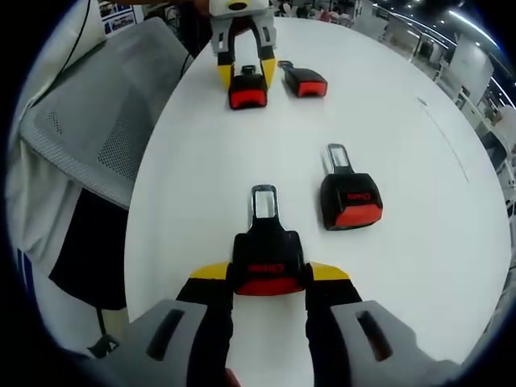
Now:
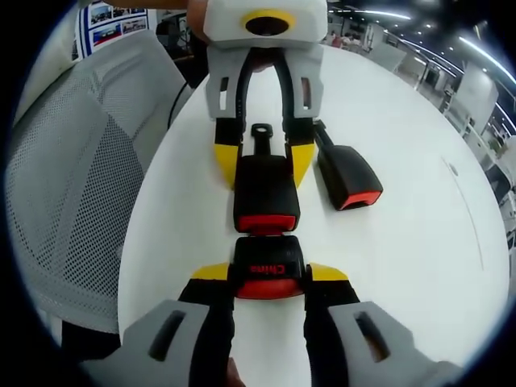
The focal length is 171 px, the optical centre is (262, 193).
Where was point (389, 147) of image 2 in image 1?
[350, 77]
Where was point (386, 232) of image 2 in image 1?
[344, 115]
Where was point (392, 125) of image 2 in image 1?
[357, 67]
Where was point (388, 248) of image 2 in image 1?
[347, 123]
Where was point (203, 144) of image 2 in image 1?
[208, 83]
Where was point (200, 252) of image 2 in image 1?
[207, 125]
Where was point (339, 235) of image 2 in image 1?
[303, 111]
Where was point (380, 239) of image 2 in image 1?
[339, 117]
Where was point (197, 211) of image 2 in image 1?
[206, 109]
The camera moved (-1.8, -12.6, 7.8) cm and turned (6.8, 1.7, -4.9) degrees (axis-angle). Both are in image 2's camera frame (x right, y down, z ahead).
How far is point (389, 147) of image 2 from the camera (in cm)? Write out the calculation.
Same point in image 1: (350, 77)
Lens distortion: too large to triangulate
Estimated depth ≈ 24.0 cm
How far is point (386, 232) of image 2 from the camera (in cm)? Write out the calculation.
Same point in image 1: (344, 115)
Lens distortion: too large to triangulate
Estimated depth ≈ 15.6 cm
